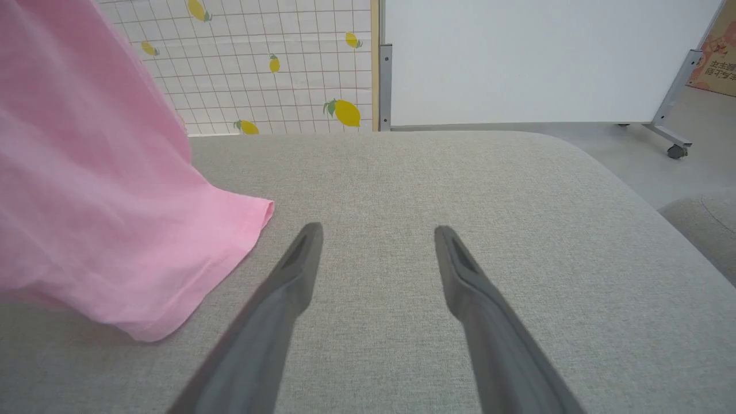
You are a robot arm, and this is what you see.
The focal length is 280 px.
| the whiteboard at 517,57 camera range | 99.1 cm. |
| greater camera distance (the spot at 534,326, the spot at 640,82) | The spot at 640,82. |
| estimated 3D distance, the spot at 457,147 to the whiteboard at 517,57 | 83.4 cm. |
| camera-to-spot at 420,95 distance | 107.4 cm. |
| foreground pick, the spot at 329,399 vs the spot at 457,147 | The spot at 329,399. |
| the spot at 640,82 / the spot at 329,399 distance | 151.2 cm. |
| camera-to-spot at 421,368 distance | 18.1 cm. |
| Euclidean the spot at 420,95–the spot at 421,368 | 105.1 cm. |
